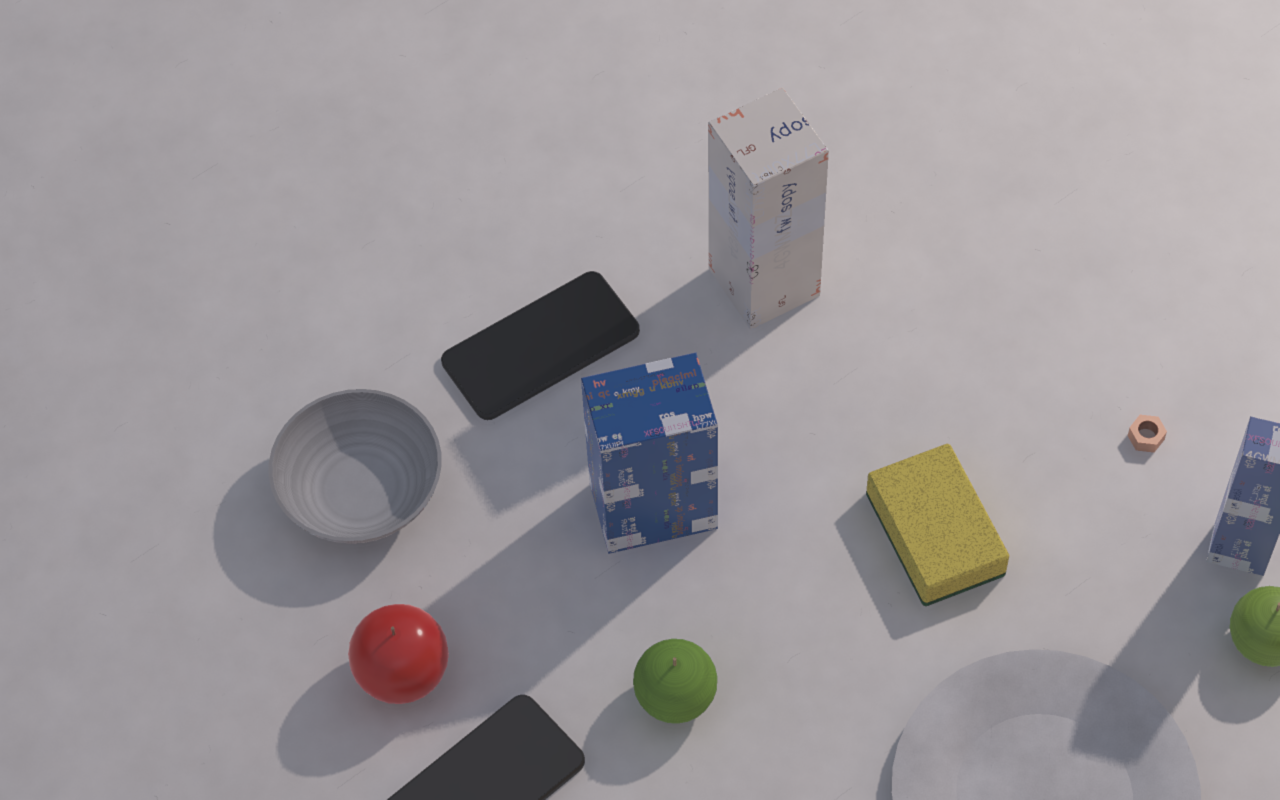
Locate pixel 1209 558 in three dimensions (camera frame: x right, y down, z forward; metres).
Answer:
(0.441, 0.123, 2.162)

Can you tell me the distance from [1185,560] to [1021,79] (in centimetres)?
47.5

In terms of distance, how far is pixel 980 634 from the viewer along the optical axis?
214.3cm

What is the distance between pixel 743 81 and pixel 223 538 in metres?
0.606

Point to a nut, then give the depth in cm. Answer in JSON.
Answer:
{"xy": [1150, 425], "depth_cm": 222.4}

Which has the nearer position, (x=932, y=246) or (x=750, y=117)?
(x=750, y=117)

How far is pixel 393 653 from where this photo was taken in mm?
2072

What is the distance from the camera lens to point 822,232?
2217mm

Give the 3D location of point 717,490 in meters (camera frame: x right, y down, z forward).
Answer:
(0.059, 0.069, 2.138)

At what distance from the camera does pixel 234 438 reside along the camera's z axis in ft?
7.367

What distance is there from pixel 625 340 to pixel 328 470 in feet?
0.865

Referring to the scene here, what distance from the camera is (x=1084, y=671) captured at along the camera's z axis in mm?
2111

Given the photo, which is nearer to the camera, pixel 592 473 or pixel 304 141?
pixel 592 473

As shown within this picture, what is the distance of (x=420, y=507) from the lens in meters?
2.162

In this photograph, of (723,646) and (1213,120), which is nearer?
(723,646)

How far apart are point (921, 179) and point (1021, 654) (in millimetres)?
451

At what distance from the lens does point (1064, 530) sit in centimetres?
218.6

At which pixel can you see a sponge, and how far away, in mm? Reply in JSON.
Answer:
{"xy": [937, 524], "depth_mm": 2154}

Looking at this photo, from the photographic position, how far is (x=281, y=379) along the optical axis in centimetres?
227.2
